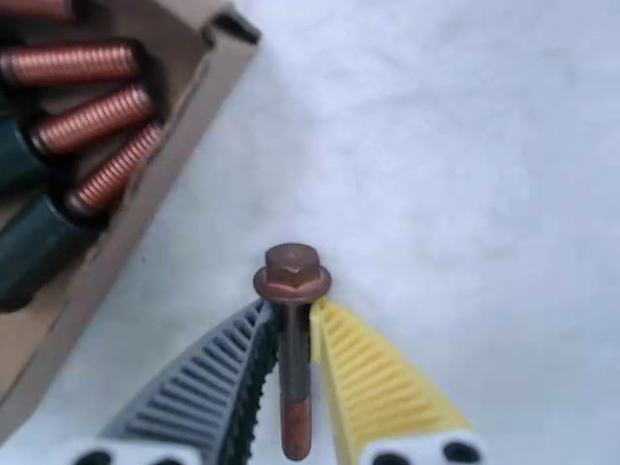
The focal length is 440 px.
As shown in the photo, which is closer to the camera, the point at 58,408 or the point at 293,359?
the point at 293,359

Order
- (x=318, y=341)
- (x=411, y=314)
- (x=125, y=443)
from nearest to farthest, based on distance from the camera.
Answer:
(x=125, y=443)
(x=318, y=341)
(x=411, y=314)

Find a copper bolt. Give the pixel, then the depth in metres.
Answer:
(293, 276), 0.117 metres

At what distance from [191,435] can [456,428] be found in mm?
48

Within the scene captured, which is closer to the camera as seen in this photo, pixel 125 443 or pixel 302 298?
pixel 125 443

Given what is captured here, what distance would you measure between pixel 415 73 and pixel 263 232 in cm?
6.5

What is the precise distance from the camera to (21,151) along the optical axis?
127mm

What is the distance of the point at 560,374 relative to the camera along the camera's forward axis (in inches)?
5.67

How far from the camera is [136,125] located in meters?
0.13

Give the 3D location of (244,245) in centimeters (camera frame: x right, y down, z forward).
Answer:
(-2.2, 0.4, 14.2)

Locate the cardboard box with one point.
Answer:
(145,218)

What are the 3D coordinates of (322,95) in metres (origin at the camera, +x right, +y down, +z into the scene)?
(0.003, -0.040, 0.126)

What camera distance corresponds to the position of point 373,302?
5.69 inches

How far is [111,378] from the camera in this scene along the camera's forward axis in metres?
0.16

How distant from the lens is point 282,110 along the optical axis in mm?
128

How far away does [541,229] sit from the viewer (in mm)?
132

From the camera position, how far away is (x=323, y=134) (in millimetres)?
129

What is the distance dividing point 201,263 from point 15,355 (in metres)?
0.08

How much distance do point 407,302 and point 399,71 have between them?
0.234 feet
